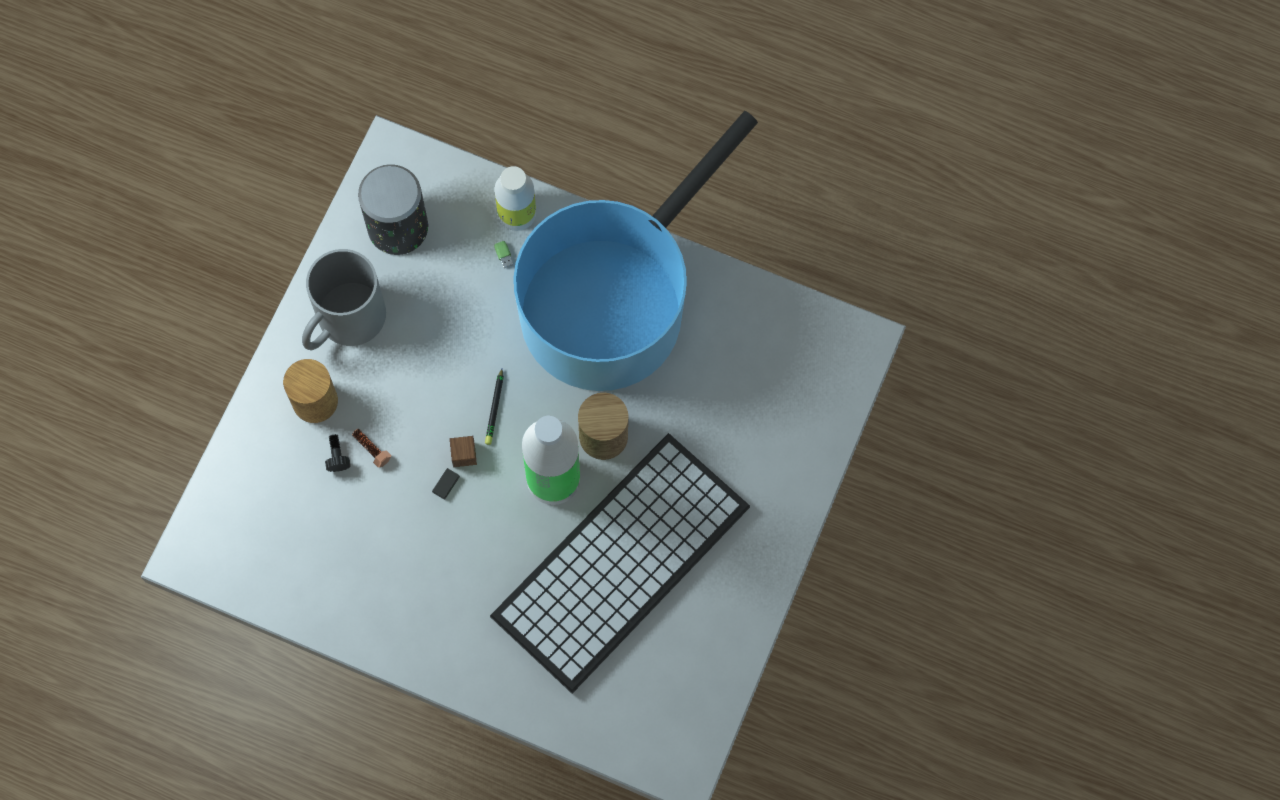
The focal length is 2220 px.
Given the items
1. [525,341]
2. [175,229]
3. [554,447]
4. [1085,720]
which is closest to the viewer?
[554,447]

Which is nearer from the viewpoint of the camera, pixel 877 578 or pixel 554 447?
pixel 554 447

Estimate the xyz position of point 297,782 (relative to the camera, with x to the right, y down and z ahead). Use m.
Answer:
(-0.508, 0.567, 3.291)

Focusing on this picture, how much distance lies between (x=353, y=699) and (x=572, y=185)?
0.898 metres

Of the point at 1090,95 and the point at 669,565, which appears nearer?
the point at 669,565

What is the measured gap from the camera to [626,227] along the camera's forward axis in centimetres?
264.5

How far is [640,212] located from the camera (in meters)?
2.588

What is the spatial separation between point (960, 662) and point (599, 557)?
3.213 feet

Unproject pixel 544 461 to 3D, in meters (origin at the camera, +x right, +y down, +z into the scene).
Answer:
(-0.106, 0.068, 2.452)

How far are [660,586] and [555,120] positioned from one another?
1.281m

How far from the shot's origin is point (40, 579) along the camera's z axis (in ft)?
11.098

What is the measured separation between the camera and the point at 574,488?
2576 mm

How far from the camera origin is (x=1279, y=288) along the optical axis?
3.550 meters

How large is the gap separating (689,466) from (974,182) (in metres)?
1.196

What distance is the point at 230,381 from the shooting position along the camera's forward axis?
3.484 meters

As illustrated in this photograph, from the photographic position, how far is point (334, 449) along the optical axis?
102.10 inches

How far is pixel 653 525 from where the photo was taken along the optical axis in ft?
8.448
